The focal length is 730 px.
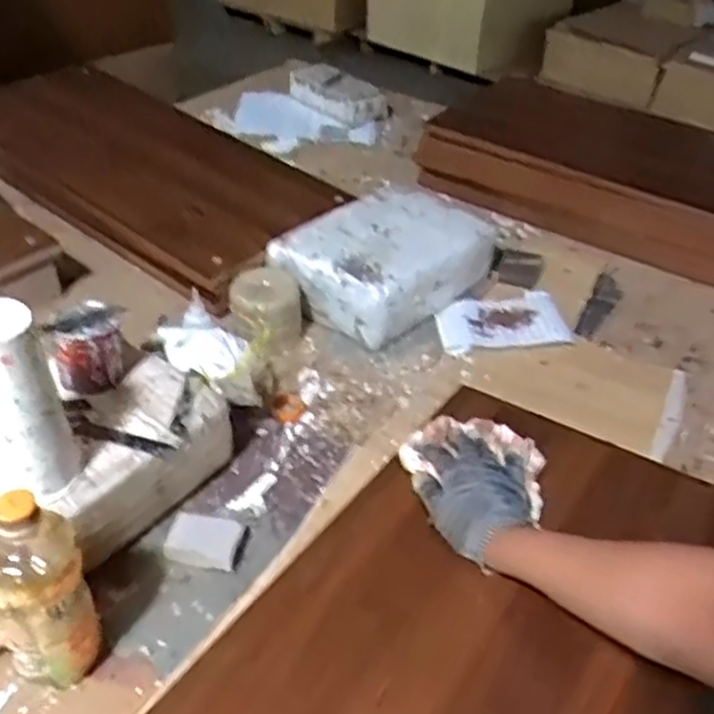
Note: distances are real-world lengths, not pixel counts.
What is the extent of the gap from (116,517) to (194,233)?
0.514 meters

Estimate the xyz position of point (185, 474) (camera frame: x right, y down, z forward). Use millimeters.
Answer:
(-177, 122, 752)

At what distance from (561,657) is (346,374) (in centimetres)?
46.2

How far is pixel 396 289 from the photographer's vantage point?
100.2cm

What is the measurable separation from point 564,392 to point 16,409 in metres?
0.659

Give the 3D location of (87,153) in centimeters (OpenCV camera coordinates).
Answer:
(-48.4, -36.6, 130.4)

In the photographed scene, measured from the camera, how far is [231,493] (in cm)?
81.0

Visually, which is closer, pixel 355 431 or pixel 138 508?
pixel 138 508

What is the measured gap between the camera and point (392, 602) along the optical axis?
2.181 feet

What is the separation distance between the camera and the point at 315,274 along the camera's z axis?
101.3 centimetres

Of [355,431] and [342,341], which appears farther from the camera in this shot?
[342,341]

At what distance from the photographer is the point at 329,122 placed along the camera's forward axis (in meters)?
1.750

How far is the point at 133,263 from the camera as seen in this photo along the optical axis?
113.9 cm

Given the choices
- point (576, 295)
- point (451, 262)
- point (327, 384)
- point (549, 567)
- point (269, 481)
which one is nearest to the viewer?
point (549, 567)

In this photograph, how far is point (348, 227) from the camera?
1076mm

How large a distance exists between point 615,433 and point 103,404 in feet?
1.980

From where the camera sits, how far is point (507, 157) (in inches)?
49.99

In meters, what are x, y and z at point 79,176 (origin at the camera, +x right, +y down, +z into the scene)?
(-0.483, -0.315, 1.267)

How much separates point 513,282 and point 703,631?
77.3 centimetres

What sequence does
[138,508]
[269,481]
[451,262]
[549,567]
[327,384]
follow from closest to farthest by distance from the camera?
[549,567] < [138,508] < [269,481] < [327,384] < [451,262]

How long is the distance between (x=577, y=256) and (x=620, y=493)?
54.2 centimetres

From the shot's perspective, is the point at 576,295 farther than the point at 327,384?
Yes

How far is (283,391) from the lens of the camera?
92.9 cm
